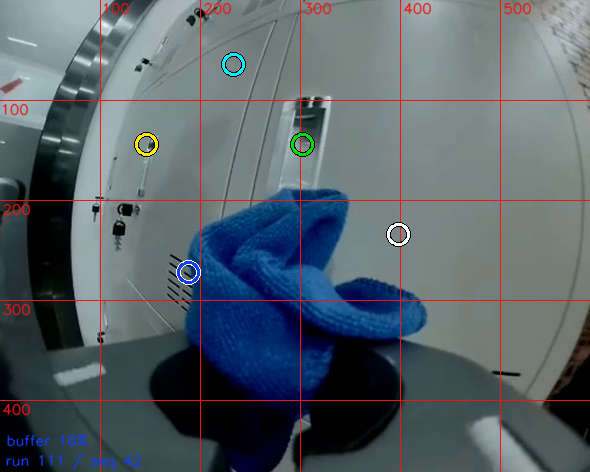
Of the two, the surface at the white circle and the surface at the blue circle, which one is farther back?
the surface at the blue circle

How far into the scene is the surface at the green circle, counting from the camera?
approx. 13.0cm

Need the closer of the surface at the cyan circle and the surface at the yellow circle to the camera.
the surface at the cyan circle

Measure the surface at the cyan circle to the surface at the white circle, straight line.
approx. 26.1cm

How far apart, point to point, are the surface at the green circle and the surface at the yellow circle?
approx. 33.3cm

